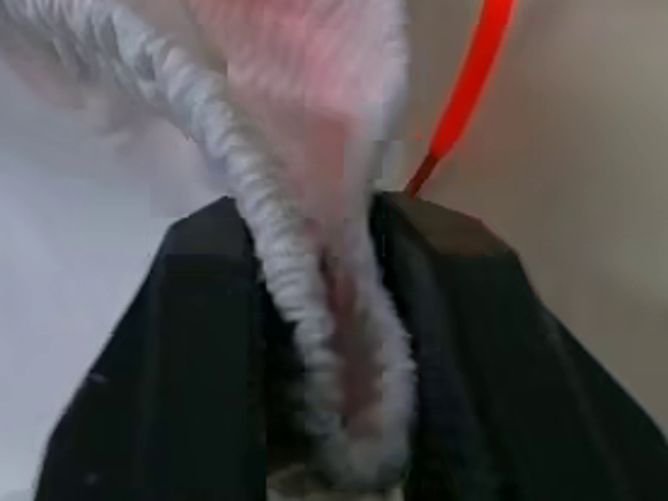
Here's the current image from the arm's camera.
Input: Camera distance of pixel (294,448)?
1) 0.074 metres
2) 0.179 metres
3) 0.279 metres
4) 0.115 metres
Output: 1
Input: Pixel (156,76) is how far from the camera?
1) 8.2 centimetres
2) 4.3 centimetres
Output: 1
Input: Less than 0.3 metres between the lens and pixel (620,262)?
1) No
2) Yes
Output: 2
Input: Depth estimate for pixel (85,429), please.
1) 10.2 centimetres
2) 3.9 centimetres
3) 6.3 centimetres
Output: 3
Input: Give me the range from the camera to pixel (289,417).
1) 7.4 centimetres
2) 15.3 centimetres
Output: 1
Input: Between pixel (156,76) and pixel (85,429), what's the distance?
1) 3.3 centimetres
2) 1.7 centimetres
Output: 1
